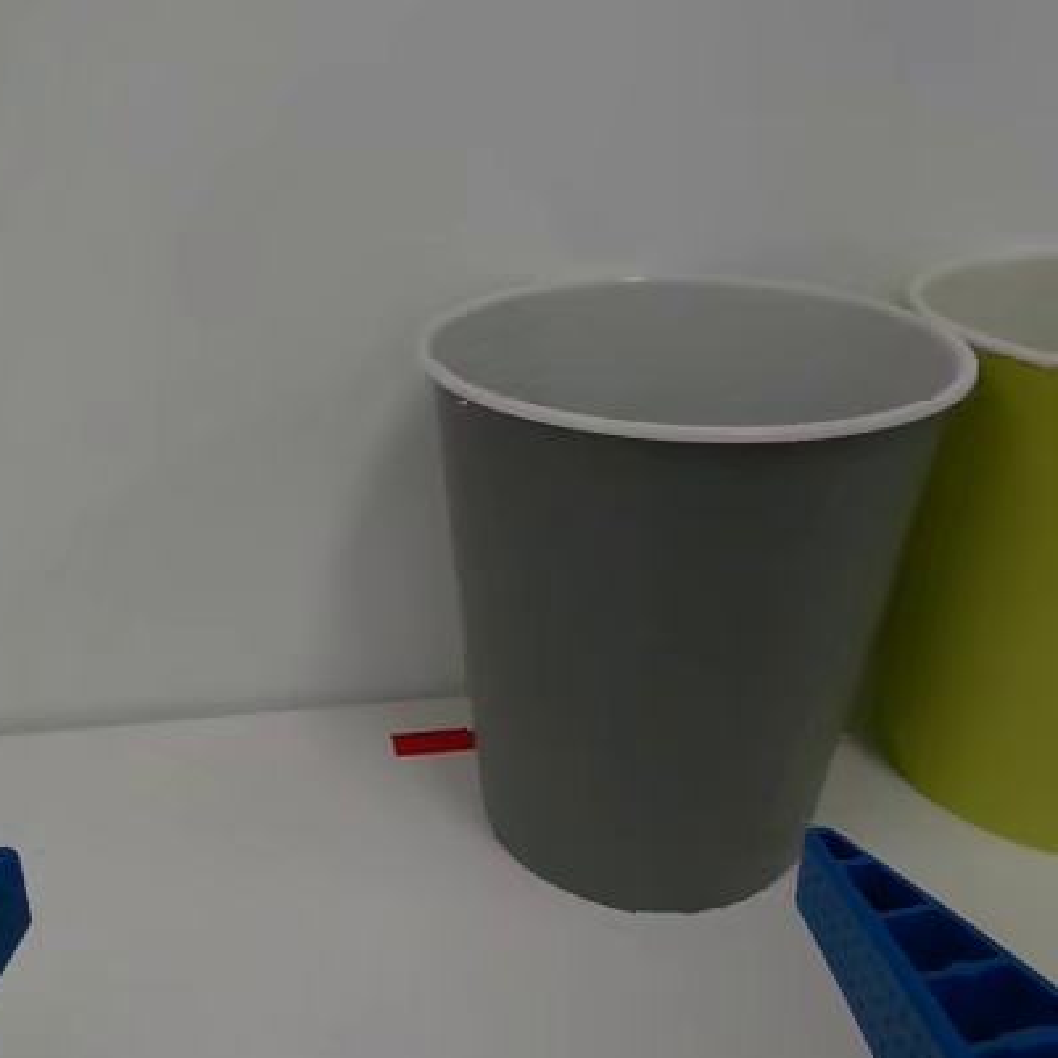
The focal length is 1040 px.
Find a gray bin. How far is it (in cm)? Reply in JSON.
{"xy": [674, 565], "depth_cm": 34.6}
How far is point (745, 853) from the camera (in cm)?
43.0
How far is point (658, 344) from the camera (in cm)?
49.1
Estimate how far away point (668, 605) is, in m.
0.36
